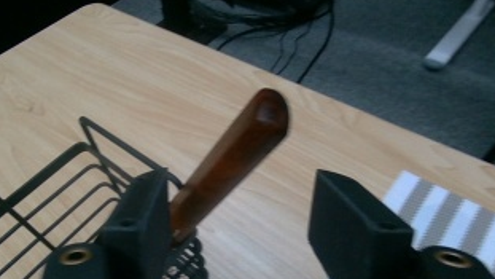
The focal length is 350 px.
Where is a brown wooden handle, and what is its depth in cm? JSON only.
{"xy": [231, 160], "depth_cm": 9.5}
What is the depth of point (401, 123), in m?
1.116
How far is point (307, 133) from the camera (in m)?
0.330
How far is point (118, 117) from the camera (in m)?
0.371
